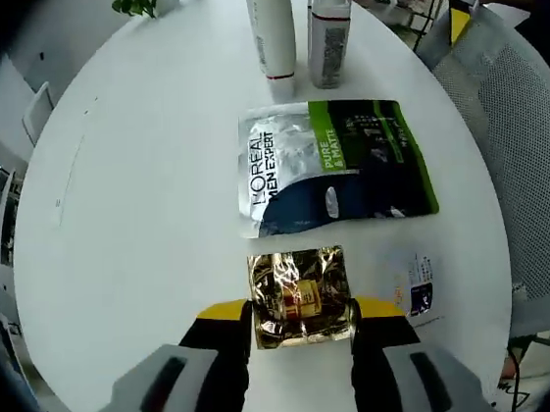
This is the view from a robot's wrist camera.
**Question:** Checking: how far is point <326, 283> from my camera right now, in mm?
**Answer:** ~120 millimetres

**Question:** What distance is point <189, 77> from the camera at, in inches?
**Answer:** ~8.8 inches

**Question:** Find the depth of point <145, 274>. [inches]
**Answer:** ~5.8 inches

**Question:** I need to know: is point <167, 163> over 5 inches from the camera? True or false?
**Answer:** true

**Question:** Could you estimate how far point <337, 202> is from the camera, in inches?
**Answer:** ~5.6 inches

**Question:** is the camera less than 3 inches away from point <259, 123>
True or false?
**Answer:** false

